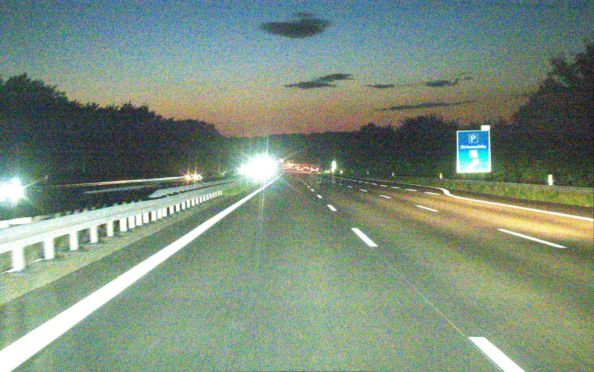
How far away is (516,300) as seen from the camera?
41.1ft

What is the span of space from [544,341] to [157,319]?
386 cm

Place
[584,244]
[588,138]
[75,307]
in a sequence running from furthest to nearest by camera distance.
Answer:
[588,138]
[584,244]
[75,307]

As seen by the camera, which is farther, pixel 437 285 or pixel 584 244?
pixel 584 244

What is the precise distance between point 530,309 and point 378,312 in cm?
175

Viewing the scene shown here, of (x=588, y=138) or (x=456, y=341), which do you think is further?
(x=588, y=138)

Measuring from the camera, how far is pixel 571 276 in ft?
50.3

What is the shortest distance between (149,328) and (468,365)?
329cm

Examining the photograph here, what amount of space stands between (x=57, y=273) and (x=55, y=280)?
0.90 metres

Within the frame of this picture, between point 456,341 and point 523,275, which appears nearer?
point 456,341

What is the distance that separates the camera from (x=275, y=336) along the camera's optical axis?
977cm

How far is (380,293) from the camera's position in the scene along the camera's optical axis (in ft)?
43.3

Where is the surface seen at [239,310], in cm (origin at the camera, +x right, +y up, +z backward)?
(-60, -137, -1145)

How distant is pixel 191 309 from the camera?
38.0 feet

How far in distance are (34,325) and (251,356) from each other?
277 centimetres

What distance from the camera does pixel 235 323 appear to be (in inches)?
421

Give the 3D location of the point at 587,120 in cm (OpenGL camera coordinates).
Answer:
(1597, 332, -5780)

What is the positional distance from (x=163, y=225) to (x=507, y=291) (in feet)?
52.6

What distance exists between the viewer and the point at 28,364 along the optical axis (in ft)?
27.3

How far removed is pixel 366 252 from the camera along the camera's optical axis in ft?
63.3

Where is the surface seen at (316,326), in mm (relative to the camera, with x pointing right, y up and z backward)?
(207, -1384, -10284)

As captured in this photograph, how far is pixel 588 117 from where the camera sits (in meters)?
55.0

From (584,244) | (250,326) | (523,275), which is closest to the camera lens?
(250,326)
